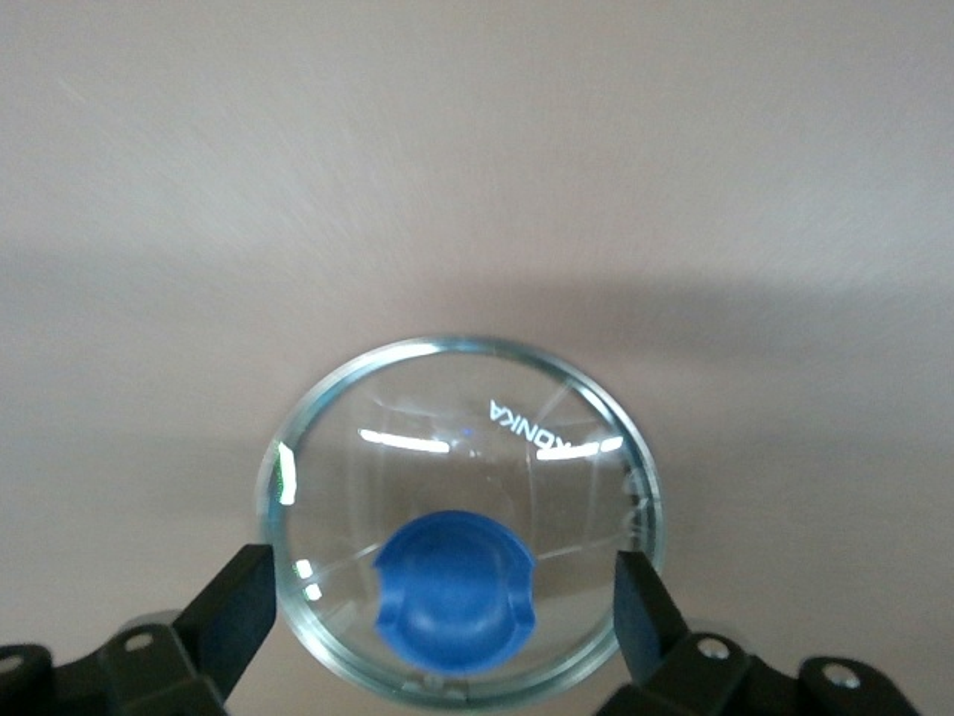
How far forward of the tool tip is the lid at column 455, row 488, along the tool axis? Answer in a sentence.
The gripper's remaining advance to be level with the lid at column 455, row 488 is 8.4 centimeters.
